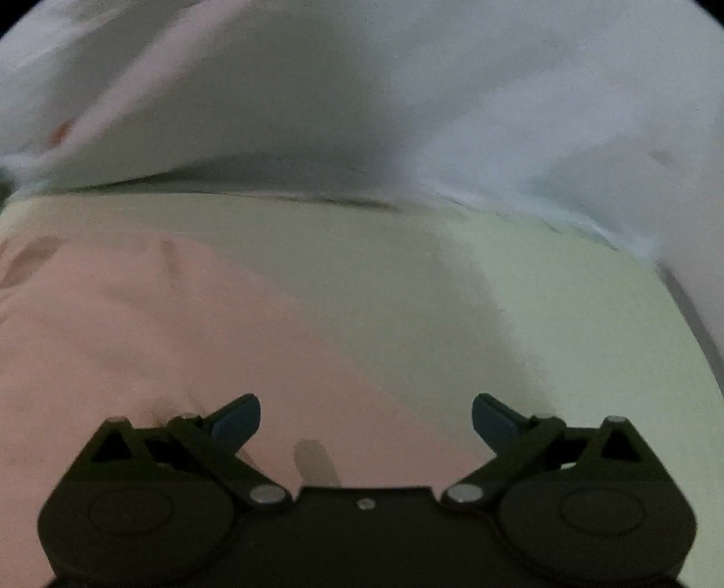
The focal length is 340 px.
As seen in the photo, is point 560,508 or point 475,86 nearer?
point 560,508

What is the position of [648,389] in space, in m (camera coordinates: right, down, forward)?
(0.248, 0.069, 0.217)

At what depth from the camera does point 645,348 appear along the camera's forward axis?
0.821ft

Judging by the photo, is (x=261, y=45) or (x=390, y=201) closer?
(x=261, y=45)

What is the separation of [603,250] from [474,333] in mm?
276

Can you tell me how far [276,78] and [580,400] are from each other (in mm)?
349

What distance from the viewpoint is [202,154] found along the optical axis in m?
0.267

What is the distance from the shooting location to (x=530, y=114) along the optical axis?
10.98 inches

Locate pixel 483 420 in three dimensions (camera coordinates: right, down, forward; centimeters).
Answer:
(4.0, 3.9, 11.1)

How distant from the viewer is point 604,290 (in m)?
0.297

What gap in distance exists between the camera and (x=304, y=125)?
0.268m

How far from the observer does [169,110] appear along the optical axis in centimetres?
21.8

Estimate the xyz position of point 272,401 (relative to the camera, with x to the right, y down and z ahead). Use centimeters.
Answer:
(-5.6, 5.0, 17.8)

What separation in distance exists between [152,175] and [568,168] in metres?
0.476

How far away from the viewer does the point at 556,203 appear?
0.377 m

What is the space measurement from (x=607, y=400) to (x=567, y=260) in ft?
0.566

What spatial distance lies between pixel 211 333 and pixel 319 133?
0.203m

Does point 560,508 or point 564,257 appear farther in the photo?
point 564,257

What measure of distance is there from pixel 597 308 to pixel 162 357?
370 millimetres

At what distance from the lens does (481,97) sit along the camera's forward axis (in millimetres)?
264

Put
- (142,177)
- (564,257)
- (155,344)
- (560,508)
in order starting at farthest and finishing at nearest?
1. (564,257)
2. (142,177)
3. (155,344)
4. (560,508)

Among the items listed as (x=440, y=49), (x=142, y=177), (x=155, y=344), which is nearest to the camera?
(x=155, y=344)

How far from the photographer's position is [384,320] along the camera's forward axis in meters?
0.229
